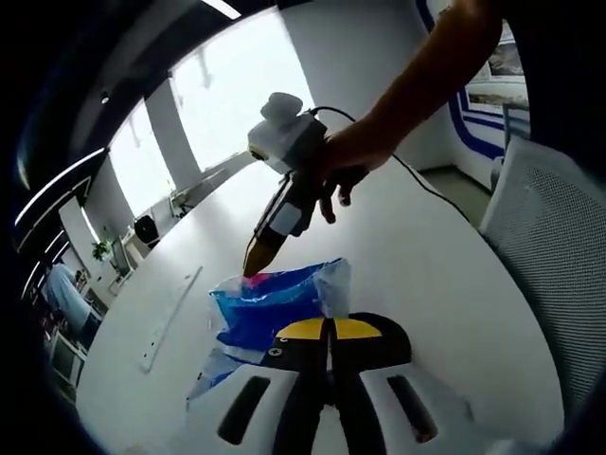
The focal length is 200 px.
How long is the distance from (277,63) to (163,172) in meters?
2.360

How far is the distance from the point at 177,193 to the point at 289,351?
323.1cm

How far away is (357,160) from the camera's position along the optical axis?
0.680 ft

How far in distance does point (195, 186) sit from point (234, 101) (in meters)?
1.190

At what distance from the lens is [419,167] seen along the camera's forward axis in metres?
2.086

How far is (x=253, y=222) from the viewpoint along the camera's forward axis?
0.537 metres

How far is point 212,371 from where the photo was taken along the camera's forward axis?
17.7cm

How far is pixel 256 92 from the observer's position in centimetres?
184.4

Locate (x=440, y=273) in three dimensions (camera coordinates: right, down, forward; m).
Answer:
(0.151, 0.051, 0.220)

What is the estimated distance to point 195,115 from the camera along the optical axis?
1.951 m

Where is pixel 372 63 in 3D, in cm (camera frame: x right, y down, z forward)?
(54.3, -181.9, 153.4)

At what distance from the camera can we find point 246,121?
205.6 centimetres

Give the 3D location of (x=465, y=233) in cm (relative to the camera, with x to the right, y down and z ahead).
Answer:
(22.4, 0.0, 25.5)

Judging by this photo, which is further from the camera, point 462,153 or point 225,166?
point 225,166

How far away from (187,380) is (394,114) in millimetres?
436

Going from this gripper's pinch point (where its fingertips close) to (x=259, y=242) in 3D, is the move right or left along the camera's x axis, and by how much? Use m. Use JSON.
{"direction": "left", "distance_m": 0.059}

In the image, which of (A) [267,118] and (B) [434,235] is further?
(B) [434,235]

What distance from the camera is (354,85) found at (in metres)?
1.705

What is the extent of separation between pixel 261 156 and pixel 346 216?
0.788 ft

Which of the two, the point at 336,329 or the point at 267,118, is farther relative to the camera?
the point at 267,118

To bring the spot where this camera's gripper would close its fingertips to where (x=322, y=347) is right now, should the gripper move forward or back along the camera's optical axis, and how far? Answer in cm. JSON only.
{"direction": "back", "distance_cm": 4.2}

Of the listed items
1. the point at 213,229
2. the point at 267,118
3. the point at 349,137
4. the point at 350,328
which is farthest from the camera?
the point at 213,229

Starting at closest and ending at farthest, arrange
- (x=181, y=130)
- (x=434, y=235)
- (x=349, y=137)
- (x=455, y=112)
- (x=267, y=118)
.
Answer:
(x=267, y=118), (x=349, y=137), (x=434, y=235), (x=455, y=112), (x=181, y=130)

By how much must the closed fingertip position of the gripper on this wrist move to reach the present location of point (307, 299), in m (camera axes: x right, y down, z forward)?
(-0.008, -0.003, 0.015)

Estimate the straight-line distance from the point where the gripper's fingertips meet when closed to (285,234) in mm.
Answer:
88

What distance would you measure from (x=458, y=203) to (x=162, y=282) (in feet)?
6.513

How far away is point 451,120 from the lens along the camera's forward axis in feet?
5.392
